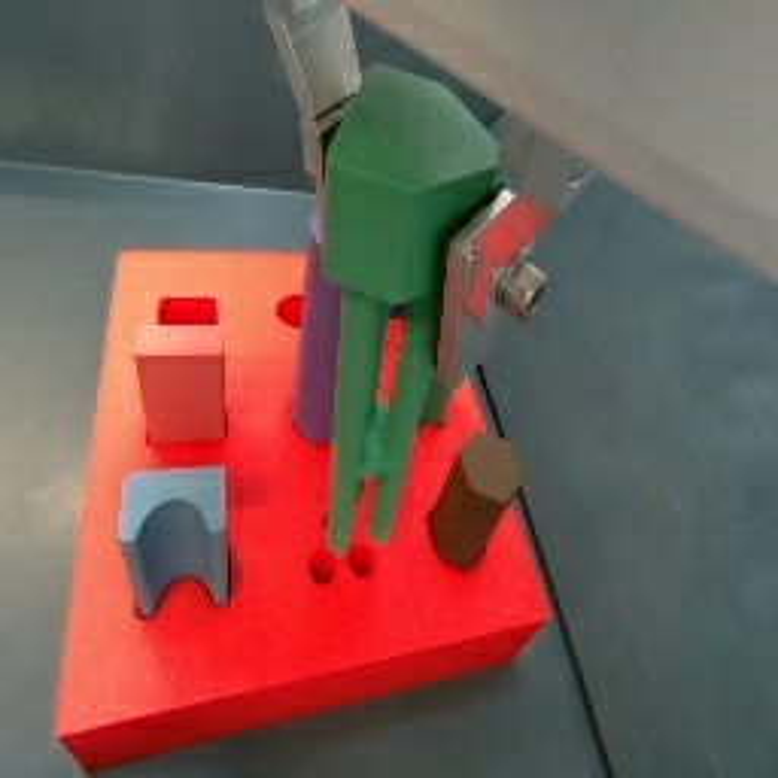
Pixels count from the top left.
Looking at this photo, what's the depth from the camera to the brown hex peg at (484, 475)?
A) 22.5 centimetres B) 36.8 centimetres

A

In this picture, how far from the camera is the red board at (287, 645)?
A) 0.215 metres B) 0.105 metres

A

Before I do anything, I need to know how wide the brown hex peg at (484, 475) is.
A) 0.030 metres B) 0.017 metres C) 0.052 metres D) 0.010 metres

A

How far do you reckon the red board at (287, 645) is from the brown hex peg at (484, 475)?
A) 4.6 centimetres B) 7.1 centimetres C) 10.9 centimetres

C

